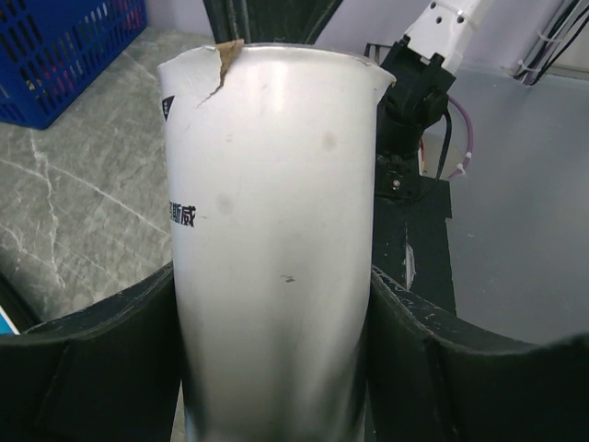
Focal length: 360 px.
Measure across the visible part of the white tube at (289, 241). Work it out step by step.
Physical size ≈ 5.6 cm
Opposite edges: (172, 241), (371, 241)
Size in the image = 371 - 172 = 199 px
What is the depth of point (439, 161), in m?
0.526
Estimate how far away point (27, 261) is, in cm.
39.4
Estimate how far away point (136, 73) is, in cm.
60.5
